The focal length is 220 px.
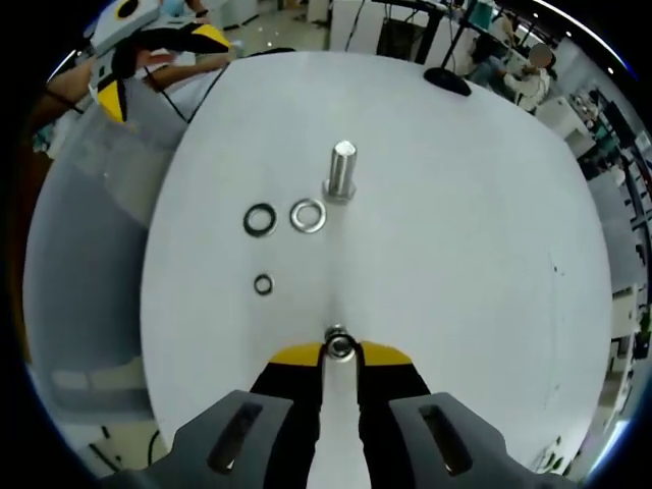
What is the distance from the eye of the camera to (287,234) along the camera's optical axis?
0.197m

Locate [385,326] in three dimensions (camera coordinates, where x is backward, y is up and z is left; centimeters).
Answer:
(-17.9, -6.9, -4.6)

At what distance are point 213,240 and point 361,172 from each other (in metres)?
0.169

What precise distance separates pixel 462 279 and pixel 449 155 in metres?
0.168

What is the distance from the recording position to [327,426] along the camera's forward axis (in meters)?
0.149

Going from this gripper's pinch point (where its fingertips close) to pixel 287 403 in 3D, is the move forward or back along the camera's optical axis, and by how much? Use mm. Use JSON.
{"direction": "back", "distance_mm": 74}

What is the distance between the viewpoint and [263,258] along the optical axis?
7.46 inches

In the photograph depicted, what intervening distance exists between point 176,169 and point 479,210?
0.391 m

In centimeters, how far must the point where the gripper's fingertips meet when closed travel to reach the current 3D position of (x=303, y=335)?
5.8

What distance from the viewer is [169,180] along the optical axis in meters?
0.209

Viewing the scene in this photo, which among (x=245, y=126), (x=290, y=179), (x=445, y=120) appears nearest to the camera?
(x=290, y=179)

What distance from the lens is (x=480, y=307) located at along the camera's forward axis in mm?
189

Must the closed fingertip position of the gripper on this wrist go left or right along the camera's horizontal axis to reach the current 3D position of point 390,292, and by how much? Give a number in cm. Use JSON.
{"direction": "right", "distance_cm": 4.7}

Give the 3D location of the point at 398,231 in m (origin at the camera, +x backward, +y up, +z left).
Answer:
(-0.205, 0.017, -0.064)

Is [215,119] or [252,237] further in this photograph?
[215,119]

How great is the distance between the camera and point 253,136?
231 mm

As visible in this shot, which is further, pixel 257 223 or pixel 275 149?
pixel 275 149

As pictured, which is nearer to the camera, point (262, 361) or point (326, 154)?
point (262, 361)

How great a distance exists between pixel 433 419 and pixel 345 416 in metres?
0.147

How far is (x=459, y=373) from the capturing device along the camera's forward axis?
168 mm

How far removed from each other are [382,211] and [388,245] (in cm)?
3.5

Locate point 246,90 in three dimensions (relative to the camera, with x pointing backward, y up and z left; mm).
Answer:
(-264, 263, 145)

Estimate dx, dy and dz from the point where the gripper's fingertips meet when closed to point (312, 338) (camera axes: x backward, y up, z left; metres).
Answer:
(-0.047, -0.015, 0.022)

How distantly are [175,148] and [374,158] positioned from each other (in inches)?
11.34

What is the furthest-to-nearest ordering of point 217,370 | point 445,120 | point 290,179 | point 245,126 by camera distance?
1. point 445,120
2. point 245,126
3. point 290,179
4. point 217,370

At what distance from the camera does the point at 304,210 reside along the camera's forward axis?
0.205m

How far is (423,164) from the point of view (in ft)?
0.765
